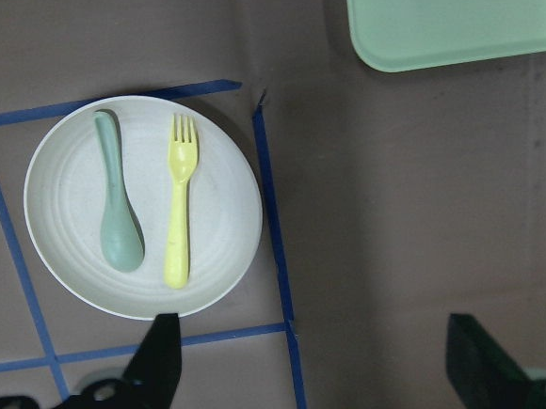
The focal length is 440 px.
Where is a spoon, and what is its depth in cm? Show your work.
Location: (121, 244)
Opposite edges: (95, 112), (127, 271)
Apparent size = √((127 − 95)² + (271 − 112)²) = 162 px
True size ≈ 14.9 cm
Distance = focal length × true size ÷ apparent size = 440 × 14.9 ÷ 162 = 40.5 cm
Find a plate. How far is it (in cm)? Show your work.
Location: (65, 180)
Opposite edges: (26, 220), (259, 193)
Apparent size = √((259 − 26)² + (220 − 193)²) = 235 px
True size ≈ 20.2 cm
Distance = focal length × true size ÷ apparent size = 440 × 20.2 ÷ 235 = 37.8 cm
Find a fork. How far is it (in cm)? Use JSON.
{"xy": [183, 157], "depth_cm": 37.6}
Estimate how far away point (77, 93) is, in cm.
37.3
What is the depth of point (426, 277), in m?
0.437
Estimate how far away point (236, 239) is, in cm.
41.3
